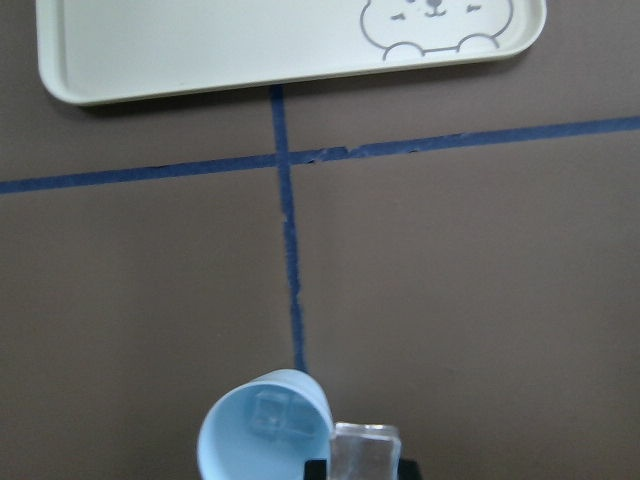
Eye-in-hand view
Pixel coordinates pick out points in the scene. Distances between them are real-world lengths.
[request] Tell me how far it is between point (266, 36) and point (483, 378). No need to be exact.
[reply] ~30 centimeters.
[request] Estimate the distance from the camera to point (399, 293). No need to be exact.
[reply] ~34 centimeters.
[request] distance from camera to point (483, 378)? No need to be exact.
[reply] ~33 centimeters.
[request] Guess how far point (246, 50) is from the lens. No need to be exact.
[reply] ~35 centimeters.
[request] For this image, determine the depth of point (266, 36). No need to be exact.
[reply] ~35 centimeters.
